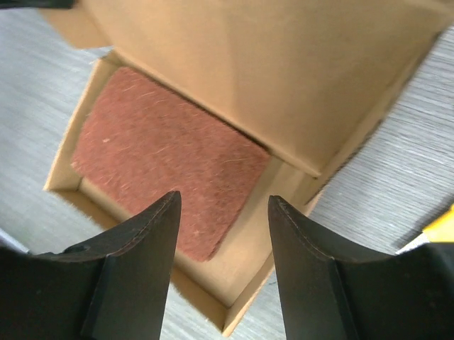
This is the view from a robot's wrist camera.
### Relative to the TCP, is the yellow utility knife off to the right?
yes

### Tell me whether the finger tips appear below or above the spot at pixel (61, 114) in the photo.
below

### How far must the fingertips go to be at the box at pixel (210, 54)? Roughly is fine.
0.08 meters

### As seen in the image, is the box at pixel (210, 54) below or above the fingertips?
above

